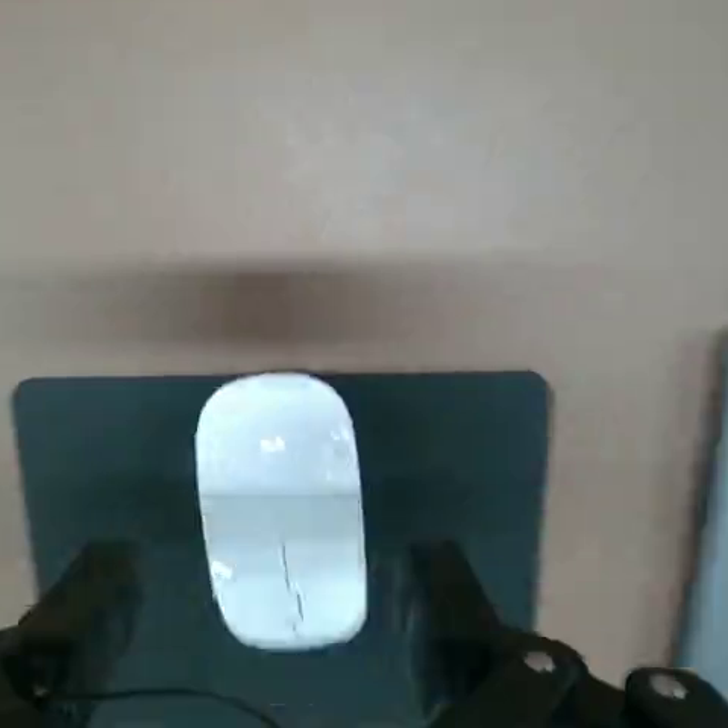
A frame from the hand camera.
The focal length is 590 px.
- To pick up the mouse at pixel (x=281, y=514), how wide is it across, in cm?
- Approx. 6 cm
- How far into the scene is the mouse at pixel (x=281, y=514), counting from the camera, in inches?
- Approx. 8 in
